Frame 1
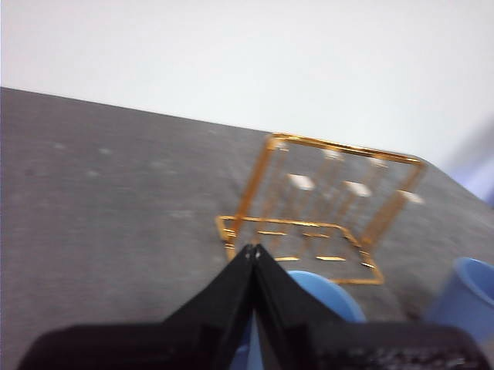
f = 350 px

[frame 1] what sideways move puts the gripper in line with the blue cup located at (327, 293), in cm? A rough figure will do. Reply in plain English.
For the blue cup located at (327, 293): 6 cm to the right.
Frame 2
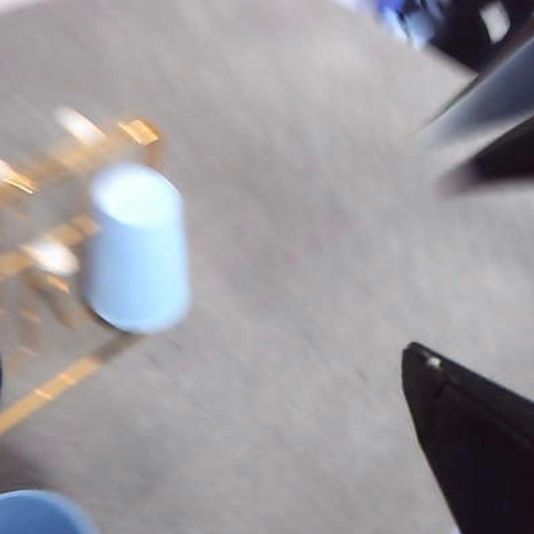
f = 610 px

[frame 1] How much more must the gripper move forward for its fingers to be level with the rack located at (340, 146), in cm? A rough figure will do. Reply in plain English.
It's 28 cm.
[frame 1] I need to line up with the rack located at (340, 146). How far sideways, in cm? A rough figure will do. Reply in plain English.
10 cm to the right to line up with the rack located at (340, 146).
